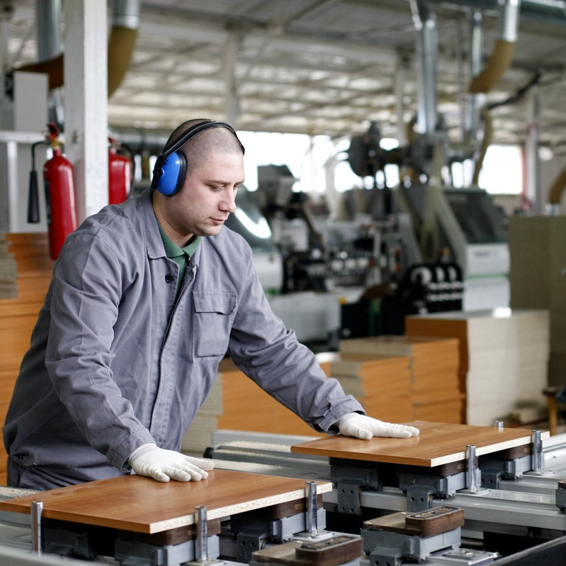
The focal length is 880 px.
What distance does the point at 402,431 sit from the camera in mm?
2080

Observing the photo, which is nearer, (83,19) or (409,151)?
(83,19)

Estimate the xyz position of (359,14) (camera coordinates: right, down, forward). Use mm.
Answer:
(981, -3460, 11352)

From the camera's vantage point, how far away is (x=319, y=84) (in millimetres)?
15812

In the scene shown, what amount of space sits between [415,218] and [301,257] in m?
1.28

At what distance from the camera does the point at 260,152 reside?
18406mm

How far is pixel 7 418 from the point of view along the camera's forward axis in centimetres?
215

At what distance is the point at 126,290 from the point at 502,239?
6581 mm

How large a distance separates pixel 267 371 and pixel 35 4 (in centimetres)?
671

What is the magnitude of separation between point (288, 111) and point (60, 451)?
1659 cm

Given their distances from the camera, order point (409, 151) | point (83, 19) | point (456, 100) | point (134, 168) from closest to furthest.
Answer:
point (83, 19) < point (134, 168) < point (409, 151) < point (456, 100)

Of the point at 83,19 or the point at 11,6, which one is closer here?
the point at 83,19

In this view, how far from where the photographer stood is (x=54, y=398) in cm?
199

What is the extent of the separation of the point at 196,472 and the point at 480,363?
369cm

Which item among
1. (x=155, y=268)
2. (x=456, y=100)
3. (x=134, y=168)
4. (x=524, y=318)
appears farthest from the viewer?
(x=456, y=100)

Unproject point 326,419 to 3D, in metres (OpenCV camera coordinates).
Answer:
(0.11, 0.33, 2.15)

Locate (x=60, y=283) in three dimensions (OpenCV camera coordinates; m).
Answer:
(-0.46, 0.00, 1.83)

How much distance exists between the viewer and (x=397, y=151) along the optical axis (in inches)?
336

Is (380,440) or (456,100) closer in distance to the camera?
(380,440)

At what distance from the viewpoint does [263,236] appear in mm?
7016

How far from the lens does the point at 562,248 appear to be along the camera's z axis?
5.78 m

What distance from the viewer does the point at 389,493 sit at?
1.91 meters

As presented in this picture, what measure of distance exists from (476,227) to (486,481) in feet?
20.8
